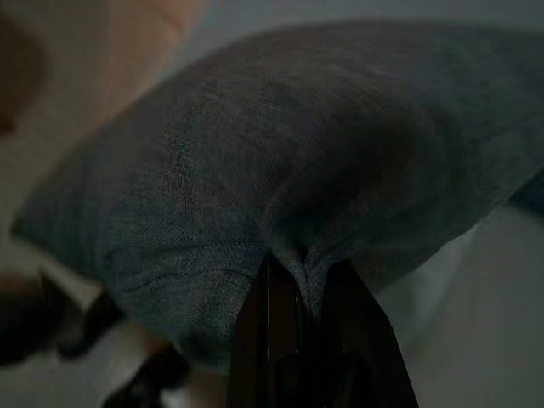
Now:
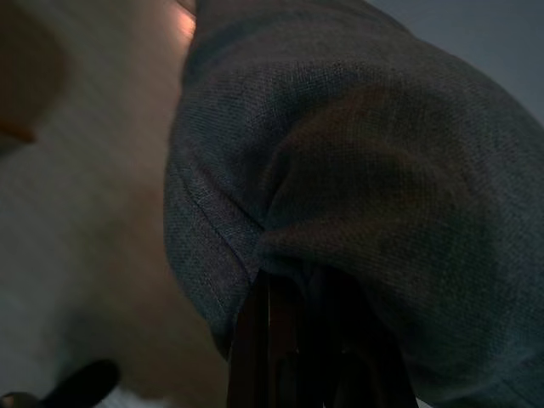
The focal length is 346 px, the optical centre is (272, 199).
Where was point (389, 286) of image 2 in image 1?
on the gripper
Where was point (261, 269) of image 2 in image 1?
on the gripper
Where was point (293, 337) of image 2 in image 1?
on the gripper
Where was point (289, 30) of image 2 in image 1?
out of view
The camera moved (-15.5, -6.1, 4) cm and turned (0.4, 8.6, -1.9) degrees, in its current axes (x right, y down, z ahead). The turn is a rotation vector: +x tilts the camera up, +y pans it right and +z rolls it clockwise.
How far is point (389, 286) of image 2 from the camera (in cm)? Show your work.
Same point in image 1: it moves with the camera, so can't triangulate
Depth ≈ 6.2 cm
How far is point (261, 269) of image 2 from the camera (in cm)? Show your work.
Same point in image 1: it moves with the camera, so can't triangulate
Depth ≈ 8.6 cm
